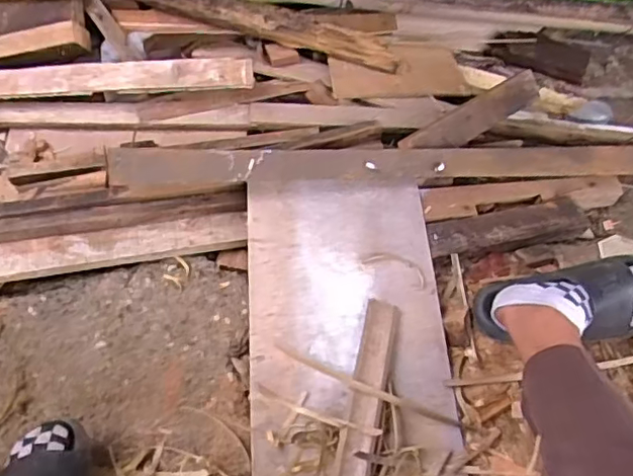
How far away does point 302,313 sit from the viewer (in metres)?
0.873

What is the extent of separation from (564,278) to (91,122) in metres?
0.842

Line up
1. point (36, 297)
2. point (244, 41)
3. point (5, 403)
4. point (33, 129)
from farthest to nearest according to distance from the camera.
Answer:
point (244, 41) → point (33, 129) → point (36, 297) → point (5, 403)

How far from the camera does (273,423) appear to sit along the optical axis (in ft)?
2.598

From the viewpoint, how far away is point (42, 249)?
36.16 inches

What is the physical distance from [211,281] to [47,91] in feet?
1.537

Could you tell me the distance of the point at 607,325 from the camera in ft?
2.830

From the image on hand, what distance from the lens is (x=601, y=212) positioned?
1059 millimetres

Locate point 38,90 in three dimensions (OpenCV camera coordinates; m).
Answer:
(-0.489, -0.259, 1.061)

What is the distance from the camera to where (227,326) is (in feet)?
2.946

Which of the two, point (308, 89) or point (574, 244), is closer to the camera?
point (574, 244)

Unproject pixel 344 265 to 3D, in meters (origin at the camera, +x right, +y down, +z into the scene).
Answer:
(0.042, 0.042, 0.902)

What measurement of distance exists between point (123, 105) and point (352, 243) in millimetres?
513

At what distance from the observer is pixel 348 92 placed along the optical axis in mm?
1155

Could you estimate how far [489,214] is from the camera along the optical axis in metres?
0.989

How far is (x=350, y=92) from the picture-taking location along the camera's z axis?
1.156 metres

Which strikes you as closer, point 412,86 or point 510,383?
point 510,383

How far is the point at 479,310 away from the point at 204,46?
0.731m

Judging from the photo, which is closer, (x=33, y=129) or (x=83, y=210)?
(x=83, y=210)

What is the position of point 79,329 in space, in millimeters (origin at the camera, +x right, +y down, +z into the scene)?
(-350, 135, 890)

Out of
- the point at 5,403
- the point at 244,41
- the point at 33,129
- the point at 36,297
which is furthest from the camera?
the point at 244,41

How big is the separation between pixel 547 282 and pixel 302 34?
0.632m

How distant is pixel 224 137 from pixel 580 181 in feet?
2.025
